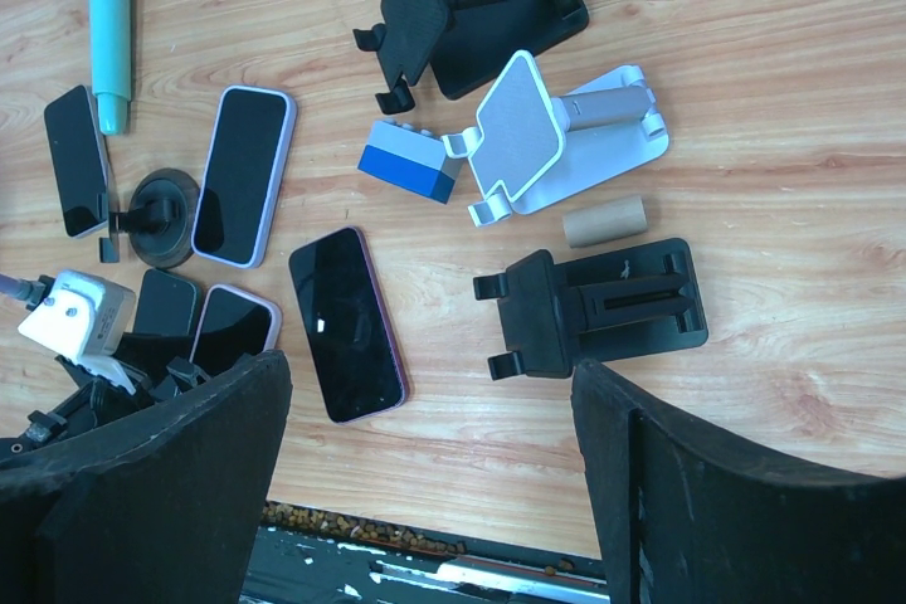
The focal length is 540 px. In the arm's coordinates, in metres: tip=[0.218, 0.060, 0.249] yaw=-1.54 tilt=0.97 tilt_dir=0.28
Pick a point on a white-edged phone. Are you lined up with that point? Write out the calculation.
White-edged phone: at (238, 327)
Where the gripper would land if it went straight down: (540, 344)
Error right in the image ≈ -0.274 m
Error up in the image ≈ 0.010 m
Image right, in the arm's axes = (cos(yaw), sin(yaw)) = (cos(-1.54), sin(-1.54)) = (0.031, -1.000)
Image up, in the arm's axes = (-sin(yaw), cos(yaw)) = (1.000, 0.031)
Move = error right × image right + error up × image up = -0.274 × (0.031, -1.000) + 0.010 × (1.000, 0.031) = (0.002, 0.274) m
New position = tip + move = (0.218, 0.060) + (0.002, 0.274) = (0.220, 0.334) m
Length of the move = √(0.002² + 0.274²) = 0.274 m
Lined up (within 0.02 m)? 0.274 ≥ 0.02, so no
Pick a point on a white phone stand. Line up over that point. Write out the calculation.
White phone stand: at (546, 145)
Where the gripper would land if it went straight down: (540, 344)
Error right in the image ≈ 0.007 m
Error up in the image ≈ 0.107 m
Image right, in the arm's axes = (cos(yaw), sin(yaw)) = (cos(-1.54), sin(-1.54)) = (0.031, -1.000)
Image up, in the arm's axes = (-sin(yaw), cos(yaw)) = (1.000, 0.031)
Move = error right × image right + error up × image up = 0.007 × (0.031, -1.000) + 0.107 × (1.000, 0.031) = (0.107, -0.004) m
New position = tip + move = (0.218, 0.060) + (0.107, -0.004) = (0.325, 0.056) m
Length of the move = √(0.107² + (-0.004)²) = 0.107 m
Lined up already (within 0.02 m)? 0.107 ≥ 0.02, so no
